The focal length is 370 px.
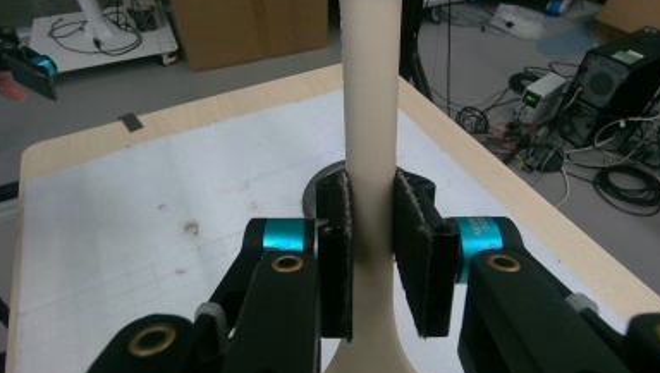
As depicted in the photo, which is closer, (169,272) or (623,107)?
(169,272)

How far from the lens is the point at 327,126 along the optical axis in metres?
0.543

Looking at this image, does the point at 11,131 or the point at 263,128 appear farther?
the point at 11,131

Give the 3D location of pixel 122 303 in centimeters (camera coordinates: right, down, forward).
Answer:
(-19.8, 11.2, 35.5)

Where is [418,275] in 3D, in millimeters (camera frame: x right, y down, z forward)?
(19, 19, 80)

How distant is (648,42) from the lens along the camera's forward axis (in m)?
1.370

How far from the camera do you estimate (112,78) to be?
71.51 inches

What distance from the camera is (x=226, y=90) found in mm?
1774

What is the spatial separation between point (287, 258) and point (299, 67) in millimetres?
1941

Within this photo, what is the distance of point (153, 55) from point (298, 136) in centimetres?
179.1

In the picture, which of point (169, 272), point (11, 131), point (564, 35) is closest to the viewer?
point (169, 272)

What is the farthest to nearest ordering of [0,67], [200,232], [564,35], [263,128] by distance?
1. [564,35]
2. [263,128]
3. [200,232]
4. [0,67]

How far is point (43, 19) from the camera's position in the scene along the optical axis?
2042 mm

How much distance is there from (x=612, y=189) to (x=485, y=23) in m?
1.425

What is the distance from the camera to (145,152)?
0.505 metres

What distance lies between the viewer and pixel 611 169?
1.399 metres

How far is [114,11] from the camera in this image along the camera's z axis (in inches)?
80.62

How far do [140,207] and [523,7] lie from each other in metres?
2.712

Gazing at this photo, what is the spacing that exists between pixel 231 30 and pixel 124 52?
526 millimetres

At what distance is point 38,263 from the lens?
0.387 m

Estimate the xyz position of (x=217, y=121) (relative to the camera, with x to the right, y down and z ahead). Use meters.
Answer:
(-0.165, -0.096, 0.550)

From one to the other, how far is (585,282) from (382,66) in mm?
393

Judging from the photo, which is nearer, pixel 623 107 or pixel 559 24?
pixel 623 107
